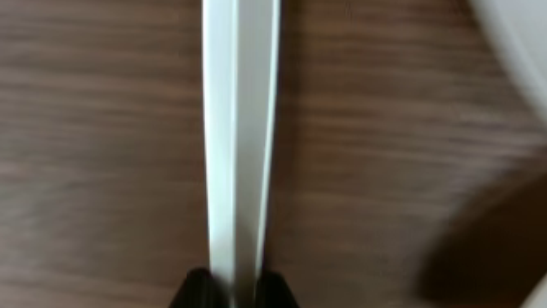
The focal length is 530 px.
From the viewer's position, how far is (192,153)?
9.0cm

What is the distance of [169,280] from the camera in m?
0.102

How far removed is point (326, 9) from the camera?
80 millimetres

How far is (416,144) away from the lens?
8.9 centimetres

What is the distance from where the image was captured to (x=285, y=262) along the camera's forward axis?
0.099 meters

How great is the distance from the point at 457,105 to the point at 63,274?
0.078 meters

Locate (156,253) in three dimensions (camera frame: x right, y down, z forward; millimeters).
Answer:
(-22, 18, 99)

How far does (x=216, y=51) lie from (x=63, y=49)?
2.5 cm

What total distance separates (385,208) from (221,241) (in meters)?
0.029

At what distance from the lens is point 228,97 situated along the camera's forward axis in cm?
8.5

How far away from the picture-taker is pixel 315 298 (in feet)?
0.336

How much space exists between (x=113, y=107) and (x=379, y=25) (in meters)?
0.045

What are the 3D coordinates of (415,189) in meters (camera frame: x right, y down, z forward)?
(0.024, 0.006, 0.092)

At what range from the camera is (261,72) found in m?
0.083

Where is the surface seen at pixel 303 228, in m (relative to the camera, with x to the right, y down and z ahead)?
(0.005, 0.013, 0.096)

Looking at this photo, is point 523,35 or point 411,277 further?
point 411,277

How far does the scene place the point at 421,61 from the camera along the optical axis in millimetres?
83

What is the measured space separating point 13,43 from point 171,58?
26 mm

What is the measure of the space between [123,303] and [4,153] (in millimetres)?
37
